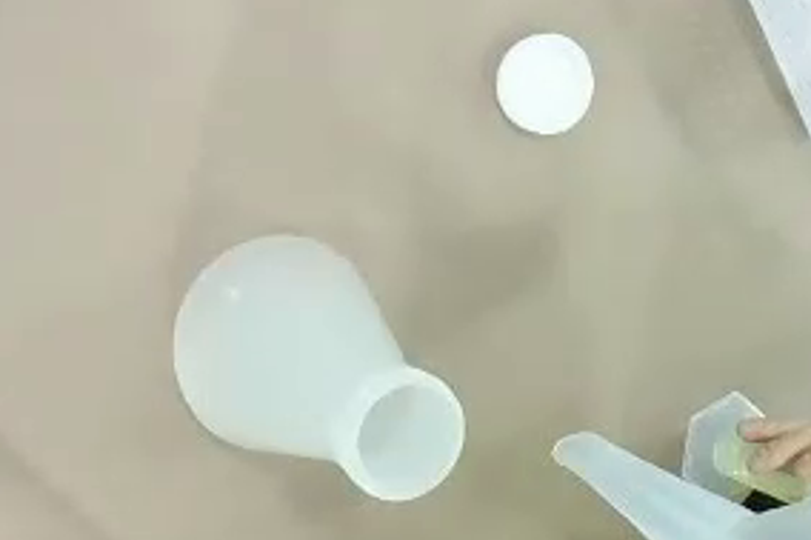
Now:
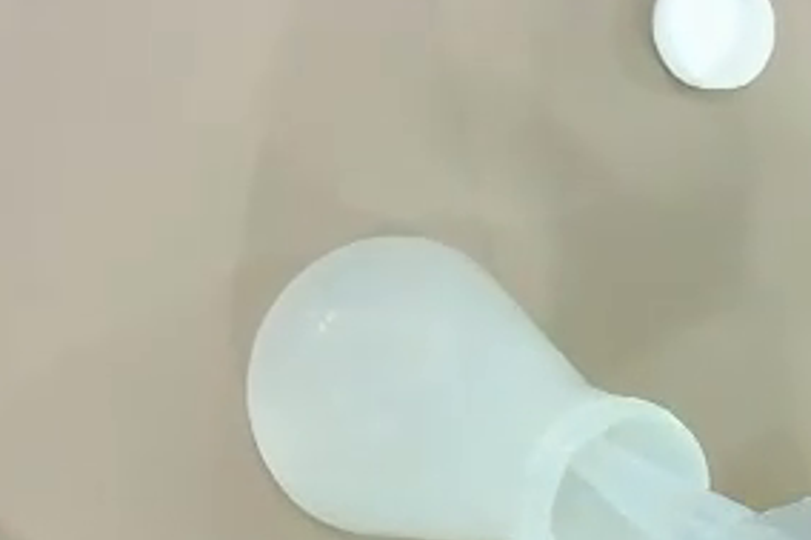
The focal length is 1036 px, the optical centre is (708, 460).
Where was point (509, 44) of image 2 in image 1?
[384, 95]
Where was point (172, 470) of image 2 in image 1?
[116, 393]
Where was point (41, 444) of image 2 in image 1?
[24, 368]
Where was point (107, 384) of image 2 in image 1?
[75, 329]
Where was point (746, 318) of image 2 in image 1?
[554, 309]
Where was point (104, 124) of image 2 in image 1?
[86, 142]
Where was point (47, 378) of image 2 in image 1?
[33, 322]
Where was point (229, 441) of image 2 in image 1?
[158, 375]
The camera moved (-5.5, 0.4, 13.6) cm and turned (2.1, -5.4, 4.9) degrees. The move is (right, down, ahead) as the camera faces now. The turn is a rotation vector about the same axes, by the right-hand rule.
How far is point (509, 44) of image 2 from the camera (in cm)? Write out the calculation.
Same point in image 1: (384, 95)
Lens distortion: too large to triangulate
Depth ≈ 35.8 cm
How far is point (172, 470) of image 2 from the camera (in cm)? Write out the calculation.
Same point in image 1: (116, 393)
Lens distortion: too large to triangulate
Depth ≈ 32.2 cm
